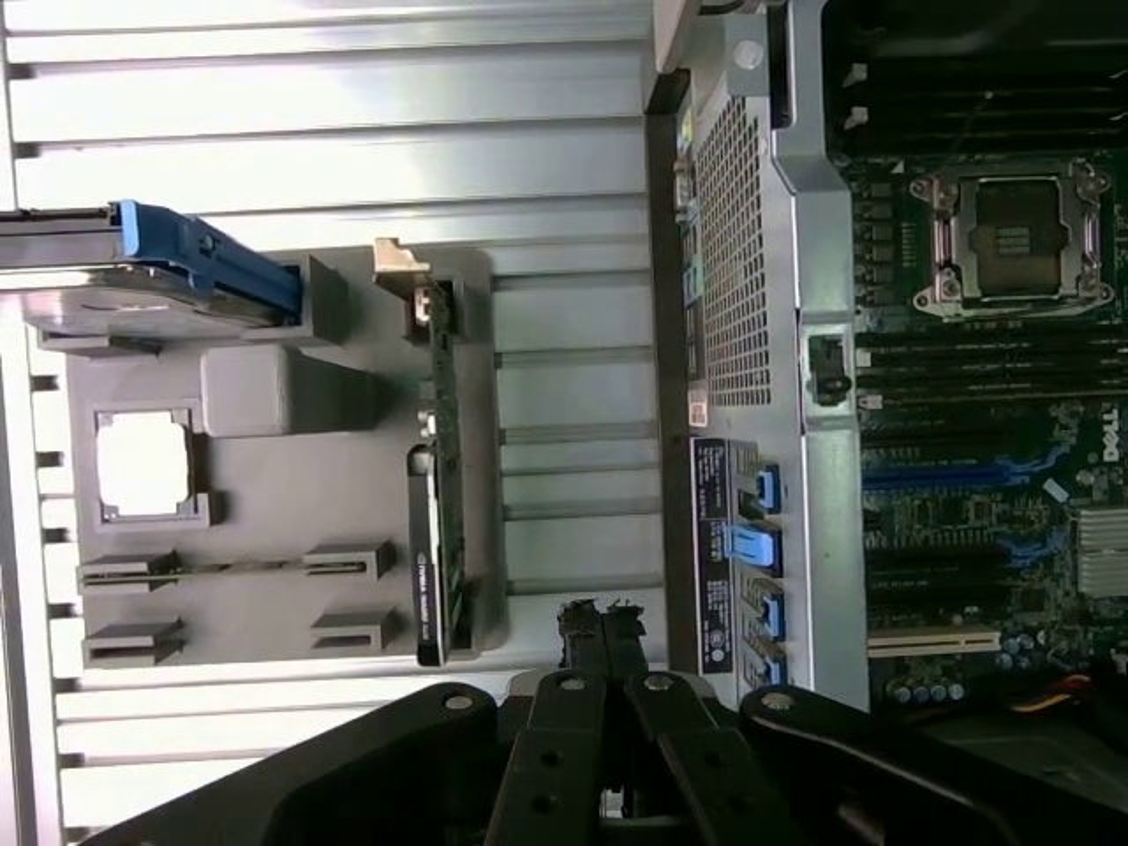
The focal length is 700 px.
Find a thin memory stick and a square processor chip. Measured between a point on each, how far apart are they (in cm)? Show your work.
Thin memory stick: pixel (228, 566), depth ≈ 34.6 cm
Square processor chip: pixel (141, 469), depth ≈ 33.8 cm
Offset across the image ≈ 6.2 cm
Depth offset = 34.6 - 33.8 = 0.8 cm
Straight-line distance = sqrt(offset across the image^2 + depth offset^2) = sqrt(6.2^2 + 0.8^2) = 6.3 cm
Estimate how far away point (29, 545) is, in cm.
36.0
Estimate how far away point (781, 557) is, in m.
0.217
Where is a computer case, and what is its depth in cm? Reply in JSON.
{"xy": [741, 263], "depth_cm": 24.7}
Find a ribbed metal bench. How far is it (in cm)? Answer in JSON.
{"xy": [318, 104], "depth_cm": 35.5}
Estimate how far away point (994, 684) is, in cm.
34.4
